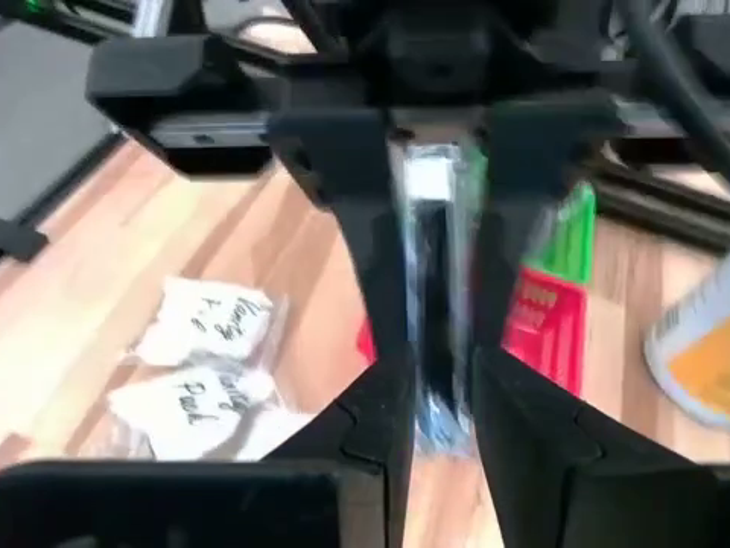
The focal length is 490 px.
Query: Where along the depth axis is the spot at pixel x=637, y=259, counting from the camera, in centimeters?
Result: Roughly 47.2 cm from the viewpoint.
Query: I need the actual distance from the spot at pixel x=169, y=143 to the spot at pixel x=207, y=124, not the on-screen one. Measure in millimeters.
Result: It comes to 19 mm.
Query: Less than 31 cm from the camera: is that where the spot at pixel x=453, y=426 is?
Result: yes
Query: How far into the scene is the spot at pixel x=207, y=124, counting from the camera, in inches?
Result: Close to 5.8 in.
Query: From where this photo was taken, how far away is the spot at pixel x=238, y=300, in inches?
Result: The spot at pixel x=238, y=300 sits about 14.4 in away.
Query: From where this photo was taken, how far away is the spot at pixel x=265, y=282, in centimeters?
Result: Roughly 41.3 cm from the viewpoint.
